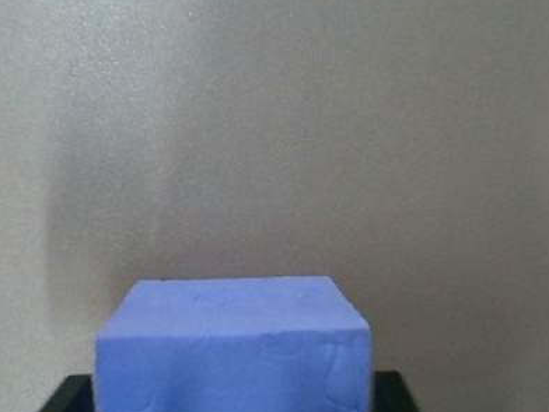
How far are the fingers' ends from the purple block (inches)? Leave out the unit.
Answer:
1.8
